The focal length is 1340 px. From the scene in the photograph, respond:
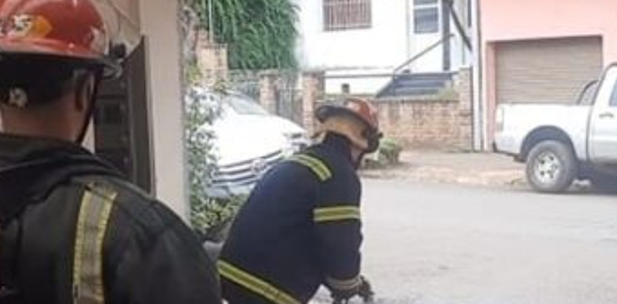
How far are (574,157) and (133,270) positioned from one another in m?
15.6

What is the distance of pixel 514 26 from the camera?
2305 cm

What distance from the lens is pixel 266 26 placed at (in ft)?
81.7

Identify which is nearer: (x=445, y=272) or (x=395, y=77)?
(x=445, y=272)

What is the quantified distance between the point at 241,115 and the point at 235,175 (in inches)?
73.6

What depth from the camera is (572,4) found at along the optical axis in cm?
2235

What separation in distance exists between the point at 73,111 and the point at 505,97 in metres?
21.4

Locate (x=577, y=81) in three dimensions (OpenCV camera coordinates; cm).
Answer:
(443, -116, 2242)

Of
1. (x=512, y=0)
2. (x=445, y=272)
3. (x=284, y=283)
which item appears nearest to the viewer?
(x=284, y=283)

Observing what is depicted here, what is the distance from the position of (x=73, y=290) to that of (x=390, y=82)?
24102 millimetres

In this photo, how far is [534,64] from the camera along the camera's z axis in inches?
908

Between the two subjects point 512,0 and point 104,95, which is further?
point 512,0

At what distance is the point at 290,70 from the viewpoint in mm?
25152

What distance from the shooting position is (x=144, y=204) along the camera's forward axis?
220 cm

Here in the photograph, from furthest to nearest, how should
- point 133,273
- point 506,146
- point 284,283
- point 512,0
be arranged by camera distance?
1. point 512,0
2. point 506,146
3. point 284,283
4. point 133,273

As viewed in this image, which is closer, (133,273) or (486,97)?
(133,273)

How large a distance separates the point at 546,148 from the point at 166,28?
1248 centimetres

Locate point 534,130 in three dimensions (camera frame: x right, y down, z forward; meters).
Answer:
(2.92, -0.28, 17.62)

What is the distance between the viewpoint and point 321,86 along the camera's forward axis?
2516cm

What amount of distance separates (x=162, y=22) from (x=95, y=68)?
11.3 feet

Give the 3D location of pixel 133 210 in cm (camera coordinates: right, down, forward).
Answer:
(-28, 9, 218)

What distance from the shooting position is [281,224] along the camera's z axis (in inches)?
213

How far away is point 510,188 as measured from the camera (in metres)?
18.6
